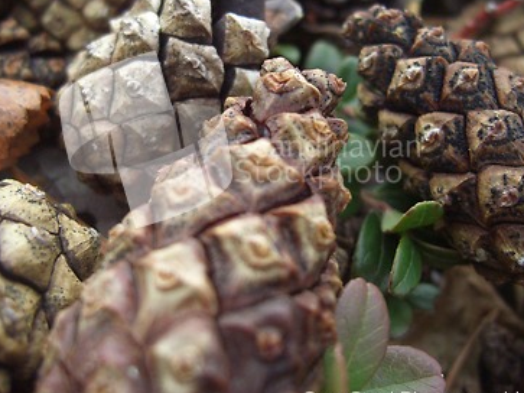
How far apart, point to point, are the brown pine cone at pixel column 175, row 49 and the green leaf at pixel column 361, row 330 (mm)?
roughly 41 millimetres
